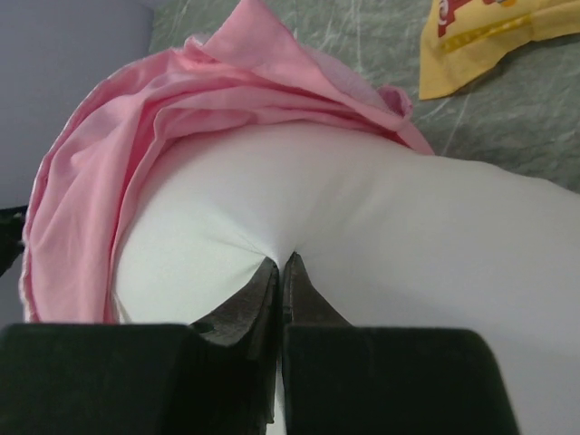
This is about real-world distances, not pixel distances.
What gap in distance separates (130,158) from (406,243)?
0.497 ft

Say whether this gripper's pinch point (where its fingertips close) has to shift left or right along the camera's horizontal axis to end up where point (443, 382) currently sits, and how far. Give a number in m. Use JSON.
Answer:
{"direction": "right", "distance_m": 0.018}

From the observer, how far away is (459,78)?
1.171 ft

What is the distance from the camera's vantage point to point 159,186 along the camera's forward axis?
7.33 inches

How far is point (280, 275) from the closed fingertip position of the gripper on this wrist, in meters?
0.032

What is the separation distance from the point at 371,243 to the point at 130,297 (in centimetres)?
13.0

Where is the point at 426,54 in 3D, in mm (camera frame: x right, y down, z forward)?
(143, -179, 393)

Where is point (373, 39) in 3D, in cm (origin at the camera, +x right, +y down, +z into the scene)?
(9.6, -22.1, 44.3)

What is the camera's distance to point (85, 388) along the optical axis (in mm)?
30

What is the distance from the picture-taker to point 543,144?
0.321 m

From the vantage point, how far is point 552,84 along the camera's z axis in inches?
12.60

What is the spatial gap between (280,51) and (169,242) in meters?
0.110

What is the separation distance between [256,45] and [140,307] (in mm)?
147

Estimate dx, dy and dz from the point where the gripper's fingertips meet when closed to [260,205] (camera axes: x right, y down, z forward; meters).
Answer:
(-0.010, -0.023, 0.002)

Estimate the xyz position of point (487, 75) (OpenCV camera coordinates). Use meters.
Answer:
(0.191, -0.141, 0.355)

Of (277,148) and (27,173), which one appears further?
(27,173)

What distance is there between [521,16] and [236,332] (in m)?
0.360

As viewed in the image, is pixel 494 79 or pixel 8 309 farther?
pixel 8 309

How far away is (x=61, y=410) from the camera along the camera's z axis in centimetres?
2.9

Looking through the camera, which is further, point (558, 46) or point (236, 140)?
point (558, 46)

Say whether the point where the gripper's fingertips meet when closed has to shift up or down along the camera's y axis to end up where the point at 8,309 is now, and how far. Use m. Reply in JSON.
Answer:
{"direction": "down", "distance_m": 0.163}

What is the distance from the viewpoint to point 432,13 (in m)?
0.388

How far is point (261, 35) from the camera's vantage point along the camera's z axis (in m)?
0.179

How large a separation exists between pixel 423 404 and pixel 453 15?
15.26 inches

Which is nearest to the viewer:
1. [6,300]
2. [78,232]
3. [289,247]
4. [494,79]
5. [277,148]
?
[289,247]

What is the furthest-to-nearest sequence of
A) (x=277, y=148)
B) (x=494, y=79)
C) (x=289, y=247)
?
(x=494, y=79), (x=277, y=148), (x=289, y=247)

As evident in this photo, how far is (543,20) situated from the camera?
0.296 metres
